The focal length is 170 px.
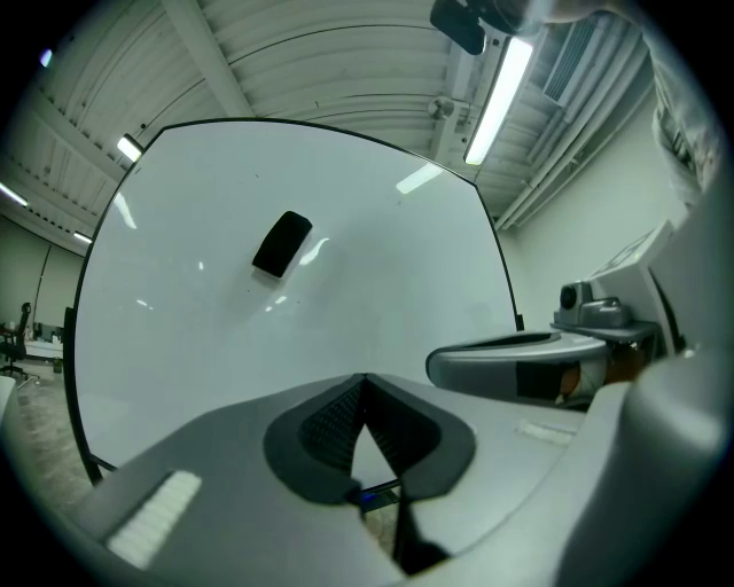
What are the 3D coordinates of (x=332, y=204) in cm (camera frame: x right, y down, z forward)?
(-6.8, -17.5, 32.1)

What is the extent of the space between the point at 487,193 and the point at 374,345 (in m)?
2.688

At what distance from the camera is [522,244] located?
6.841ft

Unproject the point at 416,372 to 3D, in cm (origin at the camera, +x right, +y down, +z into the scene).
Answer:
(9.3, 14.8, 29.6)

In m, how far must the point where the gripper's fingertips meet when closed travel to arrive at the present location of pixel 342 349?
0.162

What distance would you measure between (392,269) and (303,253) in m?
0.168

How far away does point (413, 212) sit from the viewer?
398mm

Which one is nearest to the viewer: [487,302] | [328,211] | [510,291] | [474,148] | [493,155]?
[328,211]

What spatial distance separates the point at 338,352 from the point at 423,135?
1.927m

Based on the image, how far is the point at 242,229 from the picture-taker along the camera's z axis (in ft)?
0.810

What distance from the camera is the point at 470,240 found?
0.459m

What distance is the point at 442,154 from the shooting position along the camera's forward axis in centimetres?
126.8

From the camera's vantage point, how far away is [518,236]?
213.9cm

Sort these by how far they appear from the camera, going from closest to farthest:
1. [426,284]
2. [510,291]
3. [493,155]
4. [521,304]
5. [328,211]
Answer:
1. [328,211]
2. [426,284]
3. [510,291]
4. [493,155]
5. [521,304]

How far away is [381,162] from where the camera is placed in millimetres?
407

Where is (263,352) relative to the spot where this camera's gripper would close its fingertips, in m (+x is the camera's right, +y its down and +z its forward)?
(-0.155, 0.033, 0.108)

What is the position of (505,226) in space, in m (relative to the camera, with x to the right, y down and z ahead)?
(2.052, -0.974, 2.064)

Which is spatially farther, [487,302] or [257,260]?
[487,302]

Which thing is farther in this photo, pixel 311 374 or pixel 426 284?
pixel 426 284

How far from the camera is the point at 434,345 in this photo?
324mm

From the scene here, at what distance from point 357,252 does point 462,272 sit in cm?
28.1

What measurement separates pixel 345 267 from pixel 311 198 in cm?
15.8

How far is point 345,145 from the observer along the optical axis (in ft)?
1.243

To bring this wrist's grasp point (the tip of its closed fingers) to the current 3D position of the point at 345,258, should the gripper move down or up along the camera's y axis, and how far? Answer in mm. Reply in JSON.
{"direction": "up", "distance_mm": 113}

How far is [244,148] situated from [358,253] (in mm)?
371

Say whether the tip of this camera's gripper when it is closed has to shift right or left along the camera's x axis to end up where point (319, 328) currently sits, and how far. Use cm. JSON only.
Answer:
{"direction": "left", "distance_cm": 8.0}
